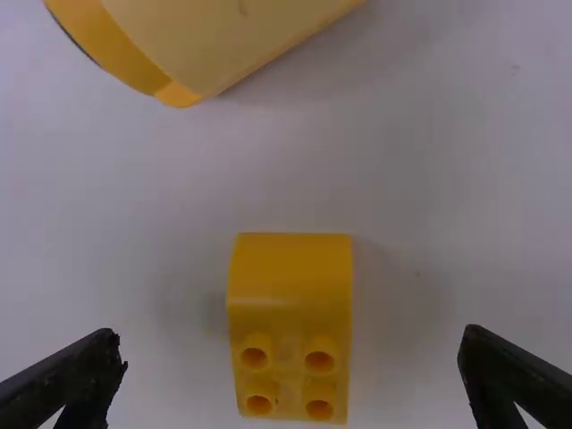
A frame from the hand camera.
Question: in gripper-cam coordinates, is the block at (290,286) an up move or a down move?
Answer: up

